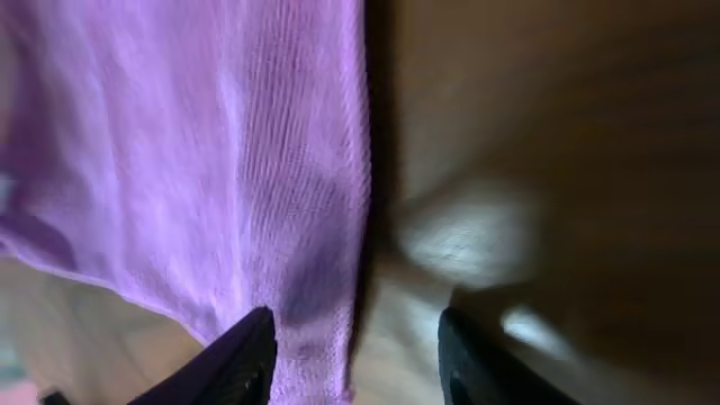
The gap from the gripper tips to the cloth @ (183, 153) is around 10.2 centimeters.
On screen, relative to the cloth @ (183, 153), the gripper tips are lower.
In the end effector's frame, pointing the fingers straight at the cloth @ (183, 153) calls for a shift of 7.0 centimeters left and 2.8 centimeters up.
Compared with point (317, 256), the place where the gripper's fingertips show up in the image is lower.
